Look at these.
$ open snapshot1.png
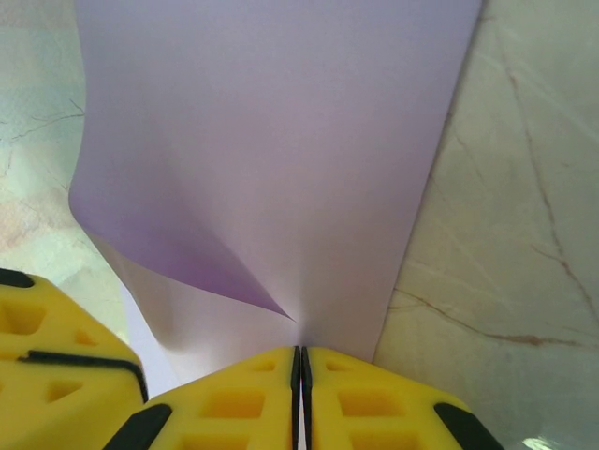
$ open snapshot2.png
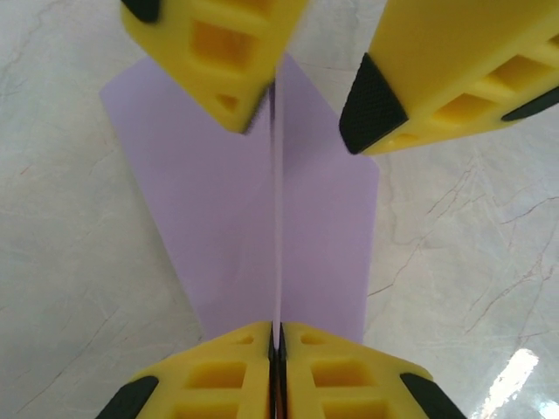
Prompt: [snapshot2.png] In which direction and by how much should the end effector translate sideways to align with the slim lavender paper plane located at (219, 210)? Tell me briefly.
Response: Something like 2.4 centimeters to the left.

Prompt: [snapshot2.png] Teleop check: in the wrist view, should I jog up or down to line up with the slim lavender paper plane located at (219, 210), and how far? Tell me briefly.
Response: A correction of 0.9 centimeters up.

